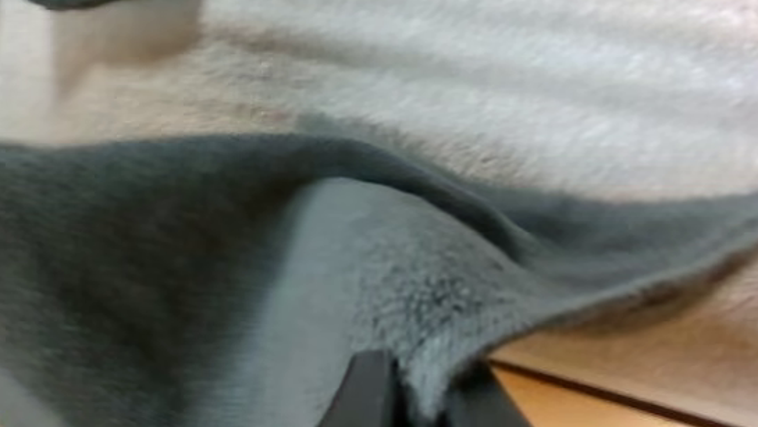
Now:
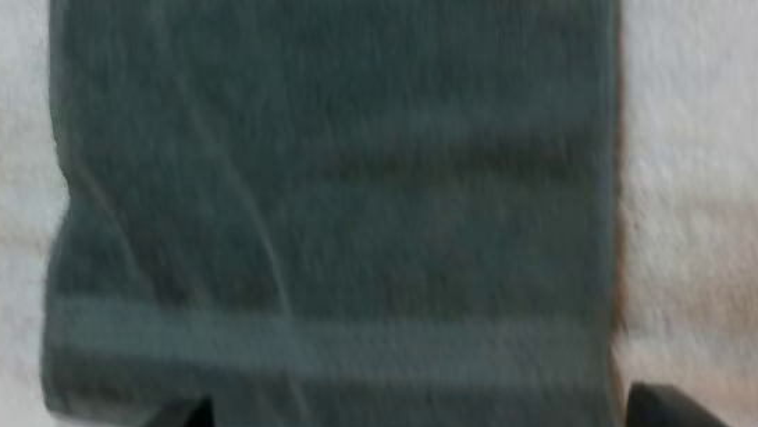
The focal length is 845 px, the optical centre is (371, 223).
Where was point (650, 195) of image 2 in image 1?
out of view
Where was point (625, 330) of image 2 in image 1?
out of view
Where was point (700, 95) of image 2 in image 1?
out of view
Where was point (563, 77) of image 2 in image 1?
out of view
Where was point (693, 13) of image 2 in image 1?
out of view
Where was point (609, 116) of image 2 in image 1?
out of view
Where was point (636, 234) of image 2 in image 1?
out of view
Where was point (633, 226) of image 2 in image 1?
out of view
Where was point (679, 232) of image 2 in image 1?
out of view
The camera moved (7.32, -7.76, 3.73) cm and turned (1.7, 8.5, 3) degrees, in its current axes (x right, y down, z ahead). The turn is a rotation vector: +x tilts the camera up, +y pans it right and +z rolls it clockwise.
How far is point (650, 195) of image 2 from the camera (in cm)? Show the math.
In image 1: out of view, so can't triangulate
Depth: about 32.8 cm
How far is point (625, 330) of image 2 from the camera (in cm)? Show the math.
In image 1: out of view, so can't triangulate
Depth: about 33.0 cm
